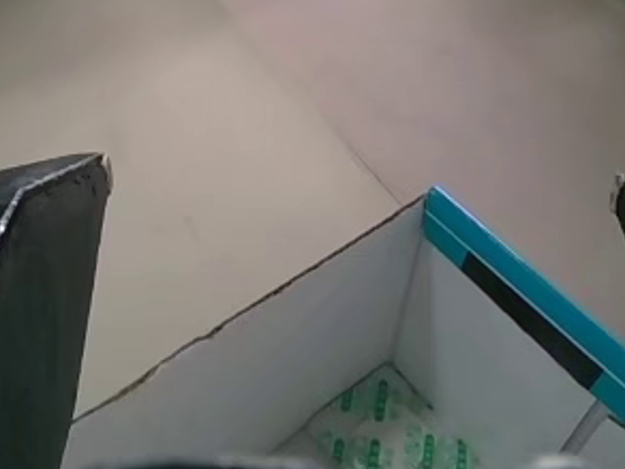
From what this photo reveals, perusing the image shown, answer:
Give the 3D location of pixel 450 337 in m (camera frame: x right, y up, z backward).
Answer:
(0.040, -0.029, -0.249)

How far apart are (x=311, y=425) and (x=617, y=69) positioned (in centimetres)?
23.0

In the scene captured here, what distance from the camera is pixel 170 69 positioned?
371 millimetres

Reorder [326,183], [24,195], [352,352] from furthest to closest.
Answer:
[326,183]
[352,352]
[24,195]

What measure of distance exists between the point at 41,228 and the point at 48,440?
1.9cm

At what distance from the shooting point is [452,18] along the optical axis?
409 mm

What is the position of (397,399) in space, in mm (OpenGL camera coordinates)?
(28, -53, -283)

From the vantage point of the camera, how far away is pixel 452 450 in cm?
27.2

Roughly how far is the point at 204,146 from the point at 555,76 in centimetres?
16.6

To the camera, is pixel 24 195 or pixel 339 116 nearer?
pixel 24 195

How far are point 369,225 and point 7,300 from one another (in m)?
0.258

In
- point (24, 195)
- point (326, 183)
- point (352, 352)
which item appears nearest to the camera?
point (24, 195)

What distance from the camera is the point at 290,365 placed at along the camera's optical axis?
23.9cm

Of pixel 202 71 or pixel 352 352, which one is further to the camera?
pixel 202 71

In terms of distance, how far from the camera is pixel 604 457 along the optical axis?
0.694ft

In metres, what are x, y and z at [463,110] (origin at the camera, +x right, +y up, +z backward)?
(0.066, 0.055, -0.367)

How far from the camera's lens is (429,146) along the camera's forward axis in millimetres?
352

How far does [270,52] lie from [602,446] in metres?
0.236

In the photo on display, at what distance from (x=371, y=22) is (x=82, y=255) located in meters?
0.331

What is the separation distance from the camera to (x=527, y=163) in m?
0.349

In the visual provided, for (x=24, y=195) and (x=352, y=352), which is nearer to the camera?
(x=24, y=195)

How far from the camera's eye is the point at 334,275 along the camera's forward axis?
21.9 centimetres

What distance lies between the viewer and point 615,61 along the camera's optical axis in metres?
0.396
